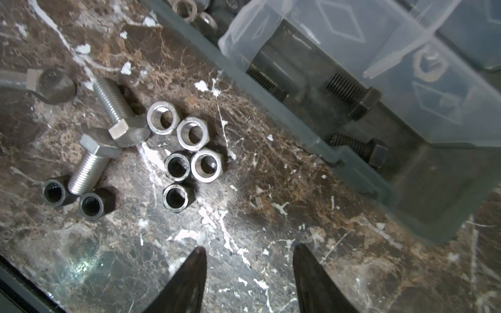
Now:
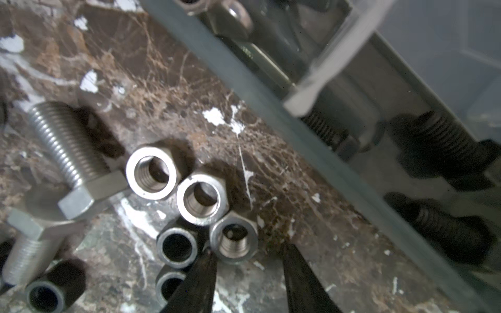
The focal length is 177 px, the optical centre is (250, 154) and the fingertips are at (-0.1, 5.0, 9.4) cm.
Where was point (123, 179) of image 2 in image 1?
[144, 122]
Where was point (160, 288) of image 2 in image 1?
[165, 197]
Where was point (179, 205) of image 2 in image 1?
[179, 139]
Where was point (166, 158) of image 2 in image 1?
[171, 107]
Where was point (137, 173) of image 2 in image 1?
[153, 118]
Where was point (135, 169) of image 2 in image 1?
[152, 114]
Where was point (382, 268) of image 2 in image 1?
[321, 189]
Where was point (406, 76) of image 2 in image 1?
[322, 55]
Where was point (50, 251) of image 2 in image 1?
[97, 173]
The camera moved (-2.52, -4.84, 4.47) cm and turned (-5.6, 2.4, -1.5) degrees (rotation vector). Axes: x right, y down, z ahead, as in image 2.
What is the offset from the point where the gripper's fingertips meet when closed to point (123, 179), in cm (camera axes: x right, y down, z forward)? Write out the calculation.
In image 1: (144, 122)
Lens distortion: small
Corrected for the turn = (144, 122) rotated by (5.6, -2.4, 1.5) degrees = (132, 100)
Parallax in y = 100 - 179 = -79 px
Pixels from centre = 100 - 154 = -54 px
Depth = (focal length * move down - pixels from centre * move ahead) / parallax = (177 * (-4.84) - (-54) * 4.47) / (-79) = (-856.68 - (-241.38)) / (-79) = -615.3 / (-79) = 7.8 cm
Right of the camera = (x - centre x) * depth / focal length = (123 - 250) * 7.8 / 177 = -5.6 cm
Down from the camera = (y - centre y) * depth / focal length = (179 - 154) * 7.8 / 177 = 1.1 cm
Offset = (right, down, depth) - fingertips = (-5.6, 1.1, 7.8) - (-0.1, 5.0, 9.4) = (-5.5, -3.9, -1.6) cm
If I closed now, would that point be between the fingertips? no
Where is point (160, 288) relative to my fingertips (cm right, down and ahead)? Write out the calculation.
In image 1: (165, 197)
Lens distortion: small
Corrected for the turn = (165, 197) rotated by (5.6, -2.4, 1.5) degrees = (156, 177)
Parallax in y = 177 - 288 = -111 px
Pixels from centre = 177 - 154 = 23 px
Depth = (focal length * move down - pixels from centre * move ahead) / parallax = (177 * (-4.84) - 23 * 4.47) / (-111) = (-856.68 - 102.81) / (-111) = -959.49 / (-111) = 8.6 cm
Right of the camera: about -4.5 cm
Down from the camera: about 6.1 cm
Offset = (right, down, depth) - fingertips = (-4.5, 6.1, 8.6) - (-0.1, 5.0, 9.4) = (-4.4, 1.1, -0.8) cm
If I closed now, would that point be between the fingertips? maybe
